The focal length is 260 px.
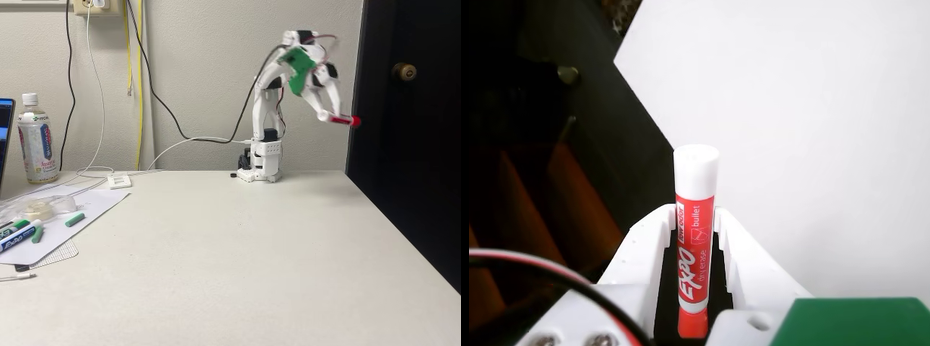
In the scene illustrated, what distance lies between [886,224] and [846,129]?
0.104 m

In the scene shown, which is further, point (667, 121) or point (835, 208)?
point (667, 121)

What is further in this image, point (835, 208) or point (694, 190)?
point (835, 208)

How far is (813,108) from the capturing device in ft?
0.945

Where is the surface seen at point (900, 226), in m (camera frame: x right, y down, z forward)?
(0.198, 0.052, 0.259)

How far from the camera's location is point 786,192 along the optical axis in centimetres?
31.9

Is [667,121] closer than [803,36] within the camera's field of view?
No

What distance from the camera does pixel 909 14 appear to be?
231 mm

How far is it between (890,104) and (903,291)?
7.47 inches

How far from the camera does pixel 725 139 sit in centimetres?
35.3

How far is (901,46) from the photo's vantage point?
0.238m

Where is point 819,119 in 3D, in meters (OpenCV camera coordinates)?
(0.129, -0.057, 0.286)

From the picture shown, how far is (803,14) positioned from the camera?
279 millimetres

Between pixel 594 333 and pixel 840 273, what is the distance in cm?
30.9

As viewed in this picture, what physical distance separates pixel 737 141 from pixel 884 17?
7.37 inches

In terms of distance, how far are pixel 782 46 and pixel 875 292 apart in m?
0.286

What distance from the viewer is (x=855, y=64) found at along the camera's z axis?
0.854 ft

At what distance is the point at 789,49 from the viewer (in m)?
0.292

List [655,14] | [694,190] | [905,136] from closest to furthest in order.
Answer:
[694,190], [905,136], [655,14]

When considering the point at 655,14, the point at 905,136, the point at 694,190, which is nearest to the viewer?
the point at 694,190

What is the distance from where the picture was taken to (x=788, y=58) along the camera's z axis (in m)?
0.293

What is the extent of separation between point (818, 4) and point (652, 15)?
22.8cm

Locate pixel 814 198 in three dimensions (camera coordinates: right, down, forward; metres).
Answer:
(0.131, 0.029, 0.302)
